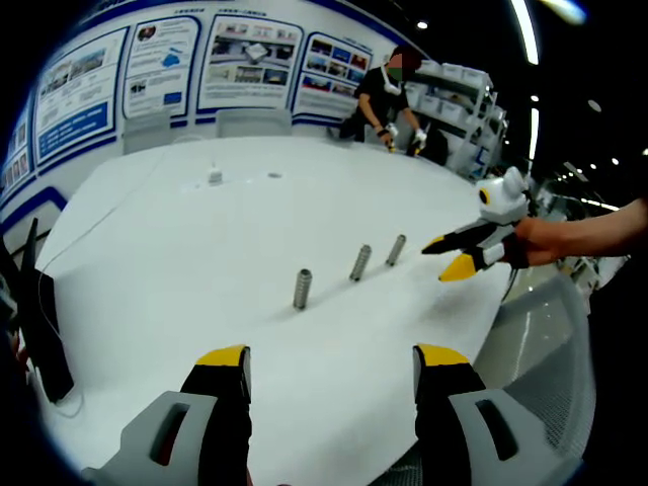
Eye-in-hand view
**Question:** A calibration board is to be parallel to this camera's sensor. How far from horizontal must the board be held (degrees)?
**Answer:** 54

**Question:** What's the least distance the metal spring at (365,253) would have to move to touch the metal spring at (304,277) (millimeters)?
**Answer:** 83

